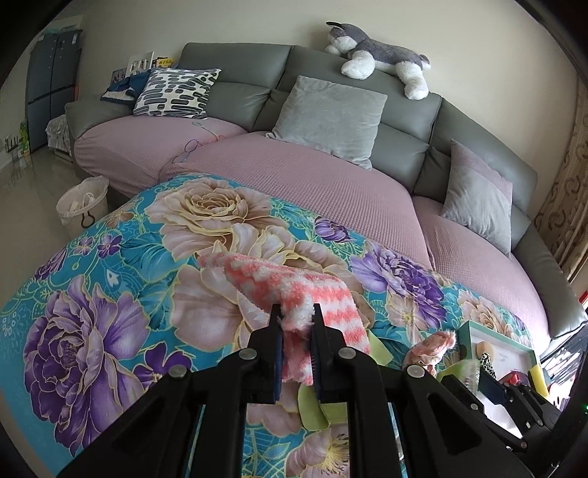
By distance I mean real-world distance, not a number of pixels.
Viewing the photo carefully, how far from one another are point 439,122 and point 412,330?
1033 mm

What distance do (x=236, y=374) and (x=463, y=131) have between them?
4.033 ft

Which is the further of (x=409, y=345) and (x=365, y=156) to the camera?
(x=365, y=156)

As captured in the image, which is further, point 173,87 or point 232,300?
point 173,87

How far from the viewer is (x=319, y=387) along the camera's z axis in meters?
0.07

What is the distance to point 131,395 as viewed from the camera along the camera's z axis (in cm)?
14.4

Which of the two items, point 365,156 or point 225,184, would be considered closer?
point 225,184

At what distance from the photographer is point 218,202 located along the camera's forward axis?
1.267 ft

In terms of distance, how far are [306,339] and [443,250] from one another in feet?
1.96

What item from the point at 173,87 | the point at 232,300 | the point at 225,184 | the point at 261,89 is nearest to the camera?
the point at 232,300

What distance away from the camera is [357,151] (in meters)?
0.74

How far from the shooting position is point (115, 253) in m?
0.24

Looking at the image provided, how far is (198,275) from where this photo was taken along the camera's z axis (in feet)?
0.87

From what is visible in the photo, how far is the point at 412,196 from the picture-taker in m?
0.89

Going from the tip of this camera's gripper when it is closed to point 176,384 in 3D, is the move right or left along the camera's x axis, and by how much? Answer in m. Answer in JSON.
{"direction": "left", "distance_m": 0.038}

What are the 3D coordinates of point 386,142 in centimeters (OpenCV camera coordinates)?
(38.8, -46.1, 80.5)

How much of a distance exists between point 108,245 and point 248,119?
931 mm

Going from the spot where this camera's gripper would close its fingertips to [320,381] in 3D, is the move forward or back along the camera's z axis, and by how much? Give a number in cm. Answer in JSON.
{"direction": "back", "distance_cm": 6.3}

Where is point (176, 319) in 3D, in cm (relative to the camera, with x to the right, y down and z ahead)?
(-13.0, 7.4, 22.0)

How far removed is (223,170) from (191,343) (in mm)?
423

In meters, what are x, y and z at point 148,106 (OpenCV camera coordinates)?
(-0.671, -0.685, 0.721)

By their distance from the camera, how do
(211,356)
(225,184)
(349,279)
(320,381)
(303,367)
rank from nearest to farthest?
(320,381) < (303,367) < (211,356) < (349,279) < (225,184)

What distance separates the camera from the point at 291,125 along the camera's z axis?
742 mm

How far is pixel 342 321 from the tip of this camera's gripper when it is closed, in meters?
0.03

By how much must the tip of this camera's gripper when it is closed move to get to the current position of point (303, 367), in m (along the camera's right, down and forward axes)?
(0.006, 0.026, -0.021)

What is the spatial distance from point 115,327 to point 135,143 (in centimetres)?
71.6

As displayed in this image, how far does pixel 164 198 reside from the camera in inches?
13.89
